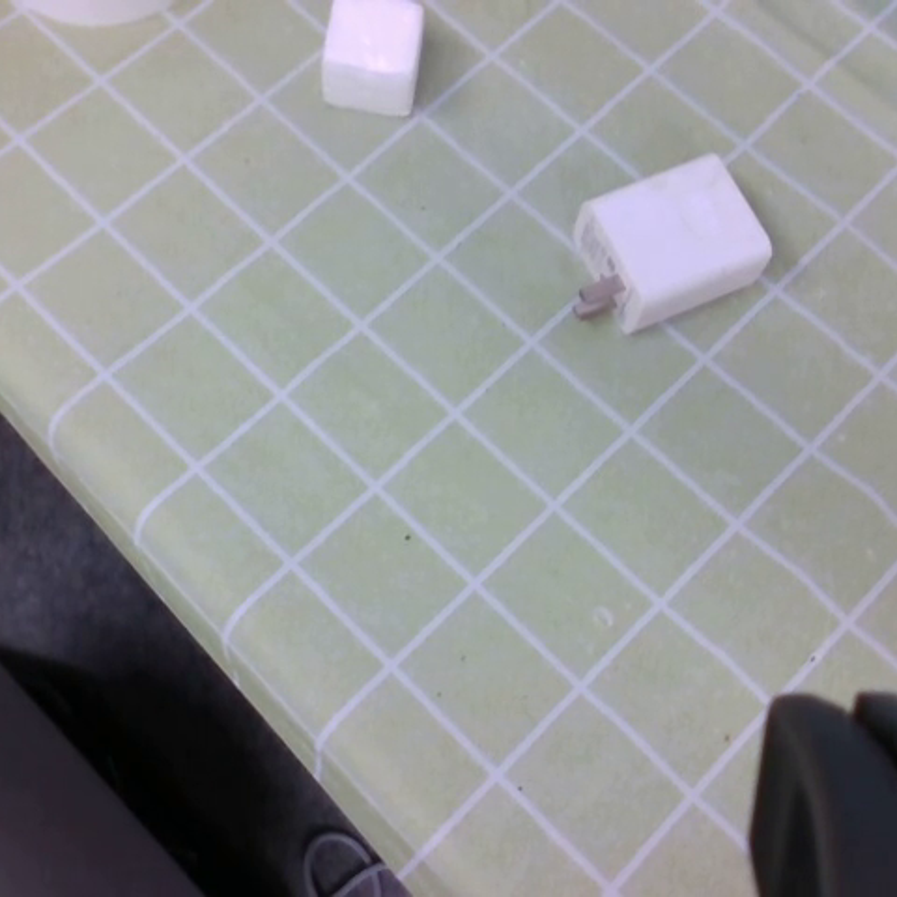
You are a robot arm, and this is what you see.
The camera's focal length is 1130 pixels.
1. Grasp planning: width of the white charger at 671,242?
1. 3.3 inches 2. 2.3 inches
2
2. Tell me the distance from the camera to the white charger at 671,242.
1. 46.3 inches 2. 31.9 inches 3. 22.1 inches 4. 15.2 inches
4
